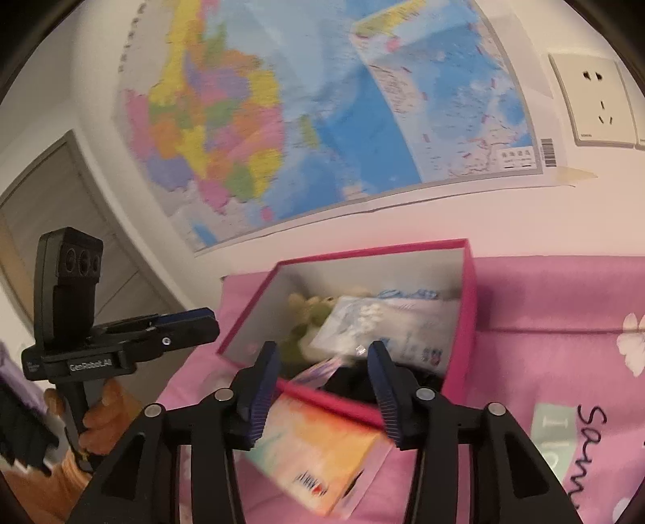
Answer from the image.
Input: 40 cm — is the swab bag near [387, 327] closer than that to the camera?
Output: yes
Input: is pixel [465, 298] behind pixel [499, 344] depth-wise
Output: no
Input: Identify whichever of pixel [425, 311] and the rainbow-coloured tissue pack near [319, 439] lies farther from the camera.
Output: pixel [425, 311]
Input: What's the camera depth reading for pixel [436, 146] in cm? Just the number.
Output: 19.7
